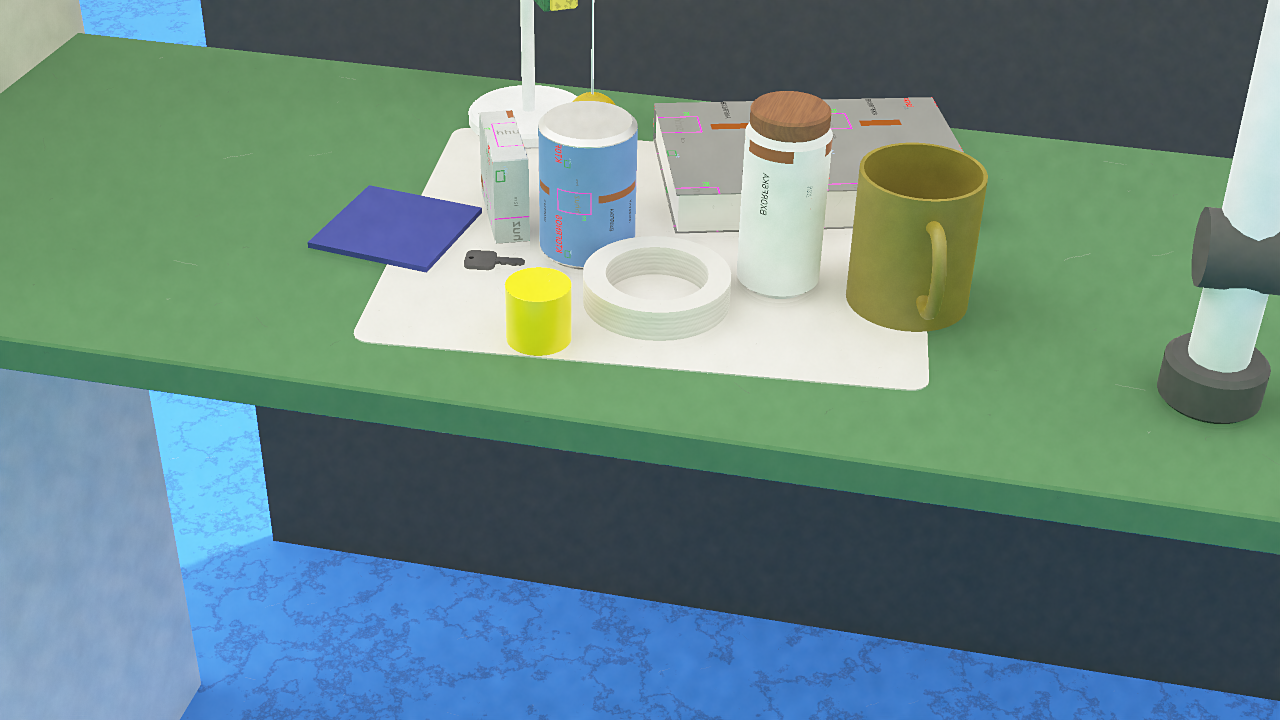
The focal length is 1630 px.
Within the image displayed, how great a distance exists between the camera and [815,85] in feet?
5.898

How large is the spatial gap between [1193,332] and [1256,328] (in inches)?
1.62

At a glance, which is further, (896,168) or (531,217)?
(531,217)

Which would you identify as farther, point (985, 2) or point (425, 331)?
point (985, 2)

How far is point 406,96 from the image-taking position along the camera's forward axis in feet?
4.916

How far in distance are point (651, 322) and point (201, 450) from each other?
60.83 inches

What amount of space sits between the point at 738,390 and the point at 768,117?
0.193 metres

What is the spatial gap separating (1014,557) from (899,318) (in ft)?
3.296

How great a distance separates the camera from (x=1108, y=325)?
3.930 feet

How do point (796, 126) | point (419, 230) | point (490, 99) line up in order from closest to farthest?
1. point (796, 126)
2. point (419, 230)
3. point (490, 99)

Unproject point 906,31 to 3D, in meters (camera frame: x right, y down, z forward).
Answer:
(0.285, -0.351, 1.742)

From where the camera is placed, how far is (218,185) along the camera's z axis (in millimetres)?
1347

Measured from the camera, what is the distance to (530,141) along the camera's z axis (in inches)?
55.34

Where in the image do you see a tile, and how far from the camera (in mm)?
(396, 228), 1282 mm

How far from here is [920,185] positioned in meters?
1.213

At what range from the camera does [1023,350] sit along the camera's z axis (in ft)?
3.831

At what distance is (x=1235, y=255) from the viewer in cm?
103.4

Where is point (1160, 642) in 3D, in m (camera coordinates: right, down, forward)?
(0.678, 0.368, 2.122)
